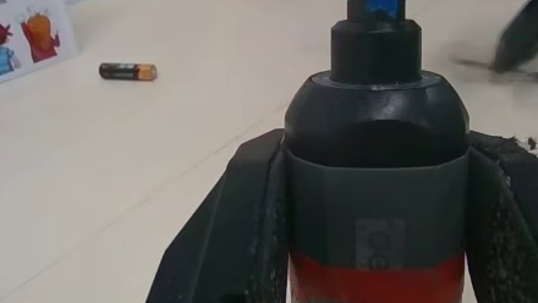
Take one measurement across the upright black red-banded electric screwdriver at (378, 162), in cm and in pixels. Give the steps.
Real size ≈ 3.1 cm
Opposite edges: (285, 162), (467, 162)
Apparent size = 467 − 285 = 182 px
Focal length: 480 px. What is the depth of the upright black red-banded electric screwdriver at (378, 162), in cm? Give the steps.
Depth = focal length × real size / apparent size = 480 × 3.1 / 182 = 8.2 cm
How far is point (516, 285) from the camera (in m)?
0.068
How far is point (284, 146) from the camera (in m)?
0.088
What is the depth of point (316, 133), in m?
0.080
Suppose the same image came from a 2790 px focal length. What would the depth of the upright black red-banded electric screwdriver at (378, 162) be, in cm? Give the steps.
Depth = focal length × real size / apparent size = 2790 × 3.1 / 182 = 47.5 cm
